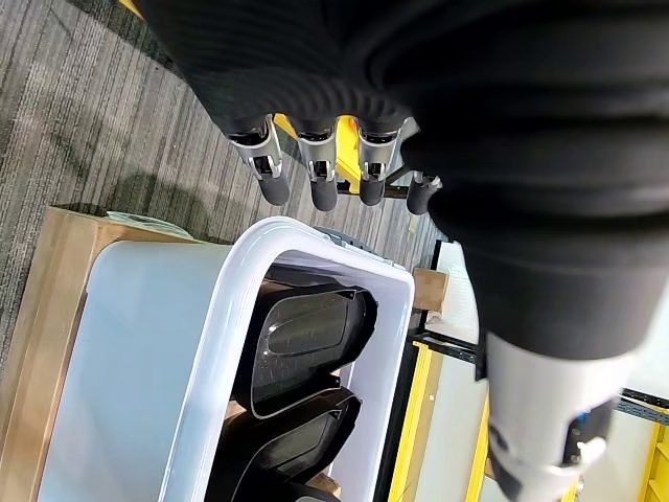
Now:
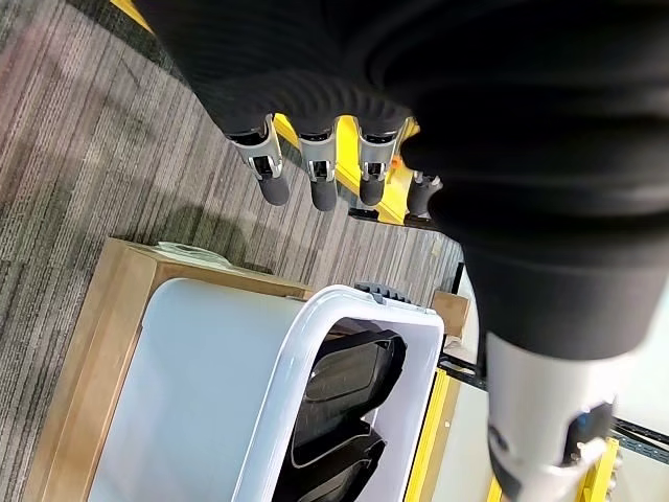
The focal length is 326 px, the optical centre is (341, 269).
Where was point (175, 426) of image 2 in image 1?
[123, 388]
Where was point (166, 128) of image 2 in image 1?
[107, 86]
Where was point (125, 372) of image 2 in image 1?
[72, 342]
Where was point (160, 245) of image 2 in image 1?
[109, 215]
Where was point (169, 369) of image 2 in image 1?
[116, 332]
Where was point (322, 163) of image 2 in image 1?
on the gripper
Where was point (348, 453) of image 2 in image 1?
[317, 406]
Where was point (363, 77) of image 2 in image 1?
on the gripper
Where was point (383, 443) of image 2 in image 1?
[356, 401]
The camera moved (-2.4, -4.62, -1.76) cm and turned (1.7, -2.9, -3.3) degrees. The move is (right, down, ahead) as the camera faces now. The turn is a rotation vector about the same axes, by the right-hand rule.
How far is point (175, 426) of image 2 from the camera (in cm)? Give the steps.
In image 1: (123, 388)
Lens distortion: small
Corrected for the turn = (123, 388) rotated by (-1.7, 2.9, 3.3) degrees = (137, 383)
Disparity in y = 383 − 426 = -43 px
Pixels from centre = 383 − 269 = 114 px
Depth = (focal length × move down − pixels from centre × move ahead) ÷ disparity = (326 × (-4.62) − 114 × (-1.76)) ÷ (-43) = (-1506.12 − (-200.64)) ÷ (-43) = -1305.48 ÷ (-43) = 30.4 cm
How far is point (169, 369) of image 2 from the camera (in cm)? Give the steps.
In image 1: (116, 332)
Lens distortion: small
Corrected for the turn = (116, 332) rotated by (-1.7, 2.9, 3.3) degrees = (135, 328)
Disparity in y = 328 − 369 = -41 px
Pixels from centre = 328 − 269 = 59 px
Depth = (focal length × move down − pixels from centre × move ahead) ÷ disparity = (326 × (-4.62) − 59 × (-1.76)) ÷ (-41) = (-1506.12 − (-103.84)) ÷ (-41) = -1402.28 ÷ (-41) = 34.2 cm
